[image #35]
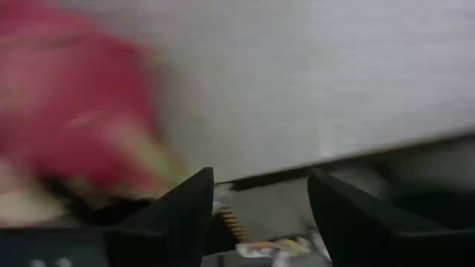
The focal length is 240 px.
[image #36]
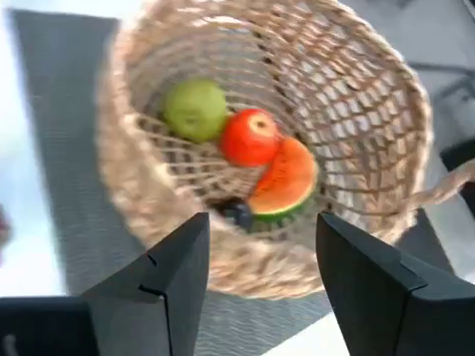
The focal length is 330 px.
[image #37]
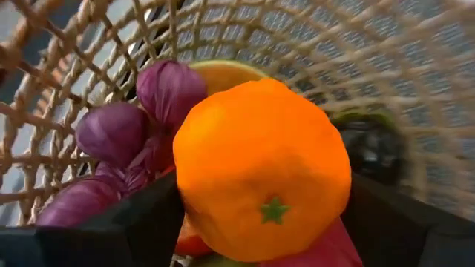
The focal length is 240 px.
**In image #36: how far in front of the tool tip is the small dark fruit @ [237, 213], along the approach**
Approx. 9.4 inches.

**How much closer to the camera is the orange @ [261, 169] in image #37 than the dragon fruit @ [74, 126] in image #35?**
2.1 inches.

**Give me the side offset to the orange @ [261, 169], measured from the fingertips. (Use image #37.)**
Left by 0.1 inches.

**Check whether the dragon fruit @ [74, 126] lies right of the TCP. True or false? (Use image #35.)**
False.

